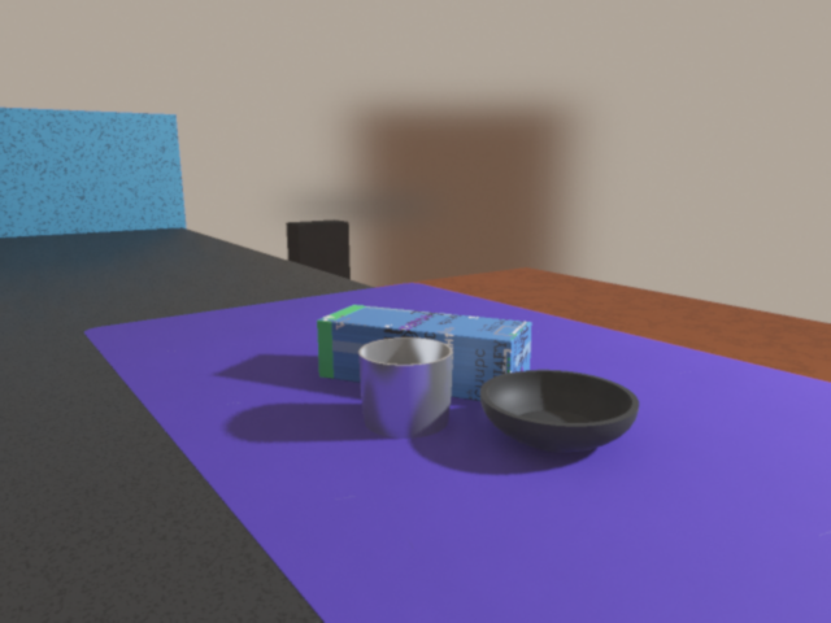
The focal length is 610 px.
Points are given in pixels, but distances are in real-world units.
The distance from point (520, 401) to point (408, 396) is 84 mm.
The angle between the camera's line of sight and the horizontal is 13 deg.
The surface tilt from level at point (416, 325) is 1 deg.
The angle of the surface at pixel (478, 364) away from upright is 0 deg.
